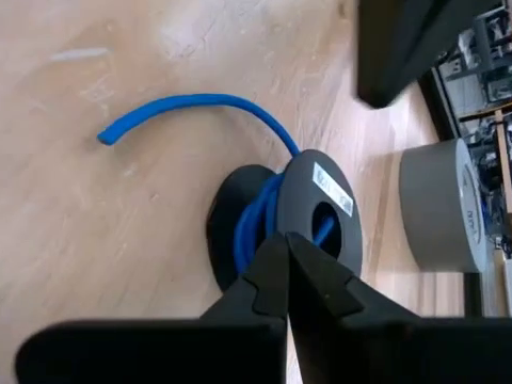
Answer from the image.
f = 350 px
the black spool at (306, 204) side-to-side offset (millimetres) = right: 12
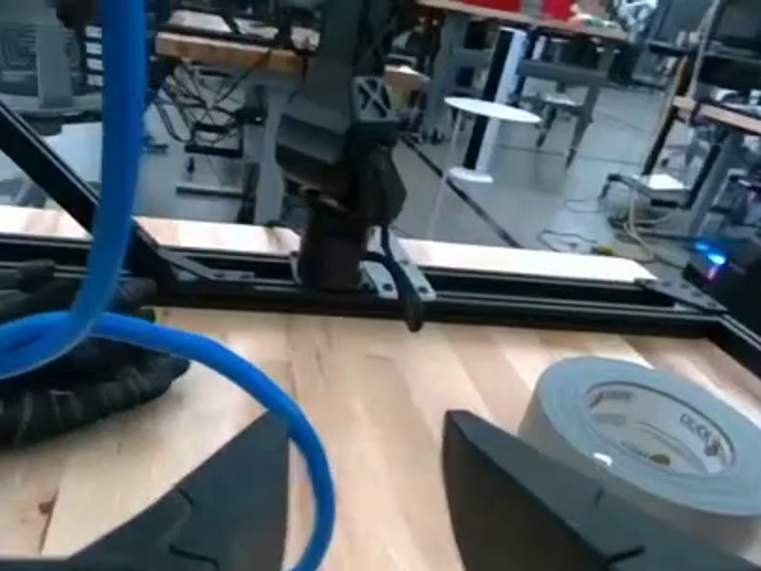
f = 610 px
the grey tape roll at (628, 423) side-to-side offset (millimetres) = right: 177
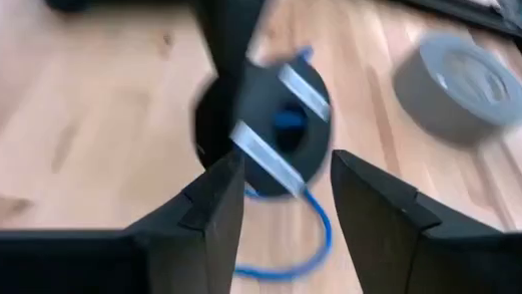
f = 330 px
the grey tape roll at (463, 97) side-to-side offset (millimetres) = right: 192
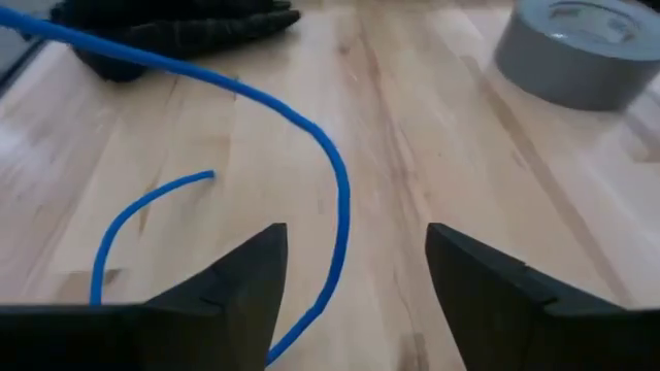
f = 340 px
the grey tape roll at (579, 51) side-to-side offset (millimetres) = right: 189
